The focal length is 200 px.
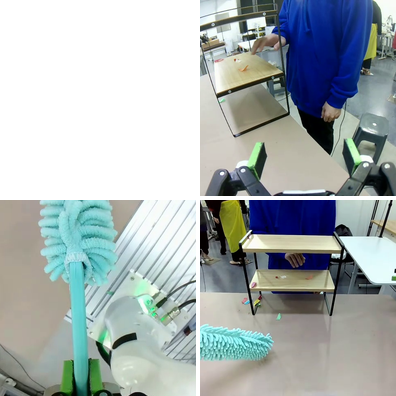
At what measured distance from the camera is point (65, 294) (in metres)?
0.427

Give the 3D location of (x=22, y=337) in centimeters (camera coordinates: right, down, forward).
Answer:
(-18.8, 9.9, 47.6)

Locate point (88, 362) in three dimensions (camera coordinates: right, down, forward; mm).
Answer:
(-6, 42, 127)

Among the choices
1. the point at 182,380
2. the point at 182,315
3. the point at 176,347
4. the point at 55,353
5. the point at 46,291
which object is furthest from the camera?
the point at 55,353

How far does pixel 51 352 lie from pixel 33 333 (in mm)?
1161

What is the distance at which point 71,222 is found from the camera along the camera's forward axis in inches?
5.18

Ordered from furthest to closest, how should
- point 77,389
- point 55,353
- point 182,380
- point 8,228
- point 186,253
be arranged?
point 55,353 → point 186,253 → point 8,228 → point 182,380 → point 77,389

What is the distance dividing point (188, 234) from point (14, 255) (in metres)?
0.447

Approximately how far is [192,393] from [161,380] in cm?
5.8

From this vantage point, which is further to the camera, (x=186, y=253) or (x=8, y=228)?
(x=186, y=253)

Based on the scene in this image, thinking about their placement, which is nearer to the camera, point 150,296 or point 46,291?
point 46,291

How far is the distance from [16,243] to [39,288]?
10.8 centimetres

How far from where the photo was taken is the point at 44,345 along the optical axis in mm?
482

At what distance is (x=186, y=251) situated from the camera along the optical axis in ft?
1.700

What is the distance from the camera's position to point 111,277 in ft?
1.824

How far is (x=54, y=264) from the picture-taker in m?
0.143

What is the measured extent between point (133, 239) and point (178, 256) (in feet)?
0.439

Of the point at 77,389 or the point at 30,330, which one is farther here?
the point at 30,330

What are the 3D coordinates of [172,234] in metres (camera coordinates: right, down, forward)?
(0.204, -0.171, 0.504)

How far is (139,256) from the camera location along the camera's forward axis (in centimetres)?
53.1

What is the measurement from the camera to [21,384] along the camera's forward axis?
5.671 ft

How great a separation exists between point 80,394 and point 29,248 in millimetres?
343

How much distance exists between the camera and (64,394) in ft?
0.329
